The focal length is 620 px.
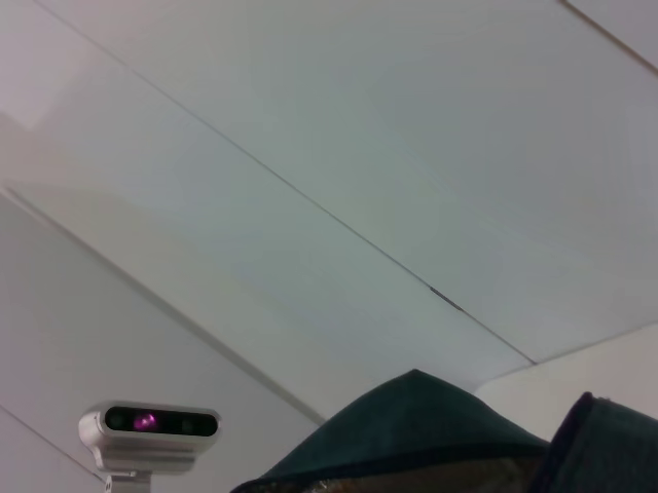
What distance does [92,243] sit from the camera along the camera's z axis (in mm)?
1309

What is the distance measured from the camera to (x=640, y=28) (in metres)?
0.370

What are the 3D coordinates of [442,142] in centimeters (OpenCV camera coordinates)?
(8.7, -8.7, 51.0)

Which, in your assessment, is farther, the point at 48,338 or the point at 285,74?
the point at 48,338

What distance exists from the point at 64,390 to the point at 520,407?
0.997 meters

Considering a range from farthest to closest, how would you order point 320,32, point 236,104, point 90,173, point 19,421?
1. point 19,421
2. point 90,173
3. point 236,104
4. point 320,32

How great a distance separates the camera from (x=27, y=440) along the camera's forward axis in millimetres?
1265

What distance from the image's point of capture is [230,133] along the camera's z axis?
667 mm

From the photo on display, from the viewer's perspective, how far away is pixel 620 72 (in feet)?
1.285

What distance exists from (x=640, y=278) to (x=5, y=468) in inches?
48.61

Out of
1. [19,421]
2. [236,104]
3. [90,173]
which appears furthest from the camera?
[19,421]

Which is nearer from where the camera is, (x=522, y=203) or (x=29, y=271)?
(x=522, y=203)

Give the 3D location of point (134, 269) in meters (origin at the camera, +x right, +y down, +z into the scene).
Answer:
(-0.413, 0.043, 1.280)

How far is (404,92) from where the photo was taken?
49.0 centimetres

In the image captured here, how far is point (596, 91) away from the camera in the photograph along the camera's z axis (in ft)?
1.344

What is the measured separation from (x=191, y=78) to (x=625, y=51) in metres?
0.407

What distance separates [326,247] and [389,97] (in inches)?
10.92

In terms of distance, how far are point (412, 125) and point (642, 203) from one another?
182mm

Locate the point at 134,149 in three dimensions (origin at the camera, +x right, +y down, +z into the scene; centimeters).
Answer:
(-26.7, -13.2, 82.9)

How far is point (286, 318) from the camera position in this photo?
1.007 metres

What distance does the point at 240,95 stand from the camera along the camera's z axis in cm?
60.5

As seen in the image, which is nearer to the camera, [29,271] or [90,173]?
[90,173]

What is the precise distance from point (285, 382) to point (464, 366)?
0.588m
